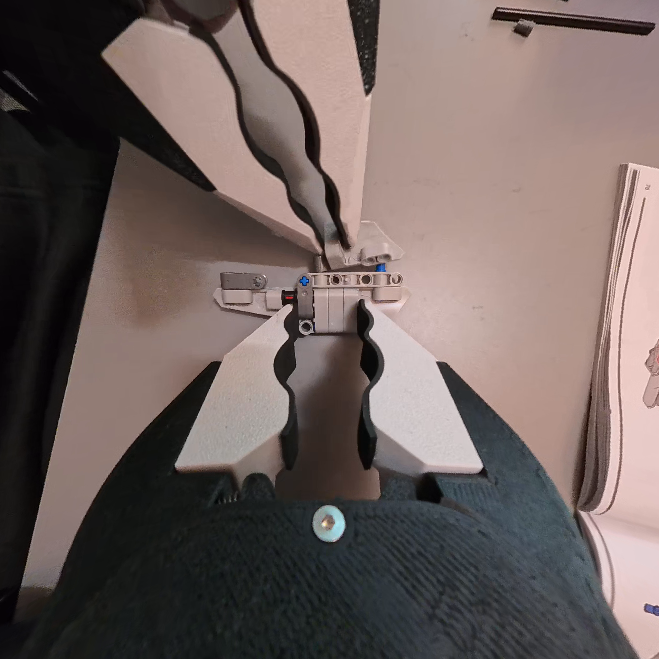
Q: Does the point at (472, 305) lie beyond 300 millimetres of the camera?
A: No
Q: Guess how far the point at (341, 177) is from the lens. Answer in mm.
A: 110 millimetres
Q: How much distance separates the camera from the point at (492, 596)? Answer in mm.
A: 42 millimetres
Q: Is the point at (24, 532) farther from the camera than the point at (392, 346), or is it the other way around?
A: The point at (24, 532)
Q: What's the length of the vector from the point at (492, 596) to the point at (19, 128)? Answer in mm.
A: 295 millimetres
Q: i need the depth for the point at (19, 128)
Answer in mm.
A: 168 millimetres
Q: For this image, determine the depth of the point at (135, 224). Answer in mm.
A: 165 millimetres
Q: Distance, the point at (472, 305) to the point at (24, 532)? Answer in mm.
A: 281 millimetres
